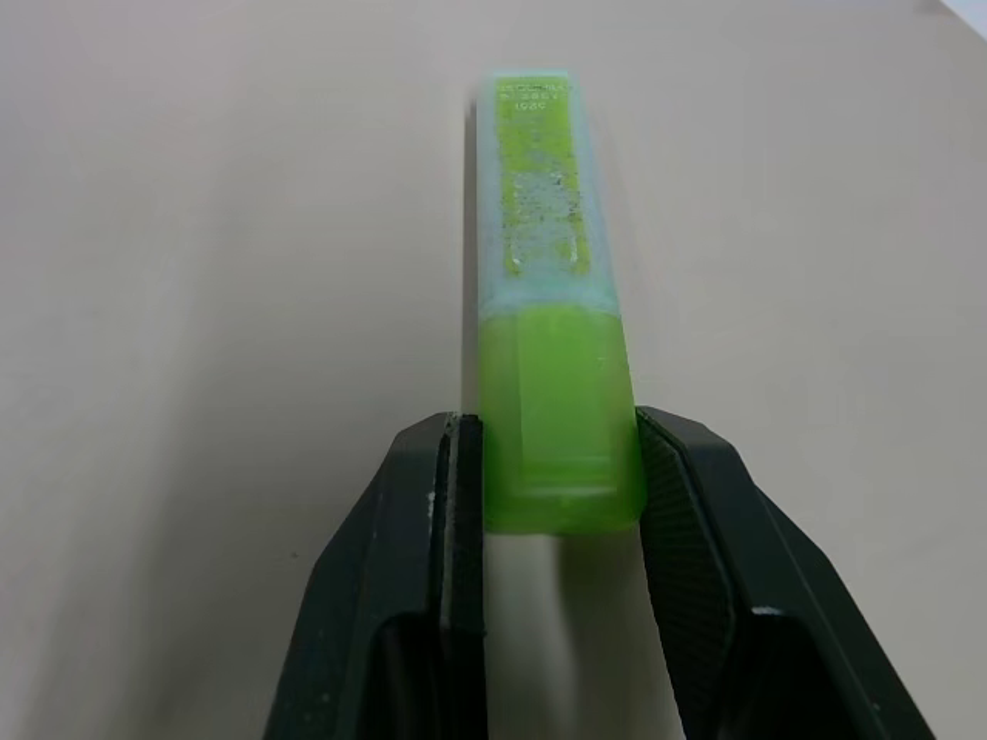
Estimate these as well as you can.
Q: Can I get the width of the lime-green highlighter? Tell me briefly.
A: The lime-green highlighter: about 0.9 inches.
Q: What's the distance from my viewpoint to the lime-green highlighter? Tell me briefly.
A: 3.6 inches.
